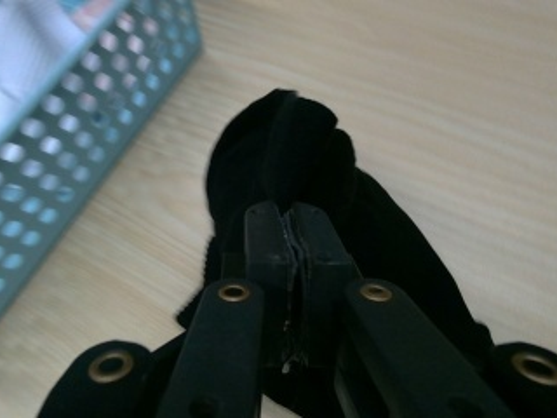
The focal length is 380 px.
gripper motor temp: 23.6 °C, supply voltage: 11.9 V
Distance of the spot at column 21, row 248 from the lens?
Answer: 19.4 cm
What depth would a depth sensor at the camera report for the perforated basket wall at column 11, row 216?
Answer: 17.9 cm
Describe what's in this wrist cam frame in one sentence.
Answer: A black gripper is closed over a bunched-up piece of black fabric on a light wood-grain surface, with part of a blue-grey perforated basket at the upper left.
So how far away from us is the spot at column 235, row 86 in this picture?
Answer: 26.2 cm
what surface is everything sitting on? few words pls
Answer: Light wood-grain surface
Please tell me whether the spot at column 270, row 265 or the spot at column 75, row 253 is farther from the camera.
Answer: the spot at column 75, row 253
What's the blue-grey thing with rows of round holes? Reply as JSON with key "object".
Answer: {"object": "basket"}
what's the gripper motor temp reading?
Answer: The gripper motor temperature reads 23.6 °C.
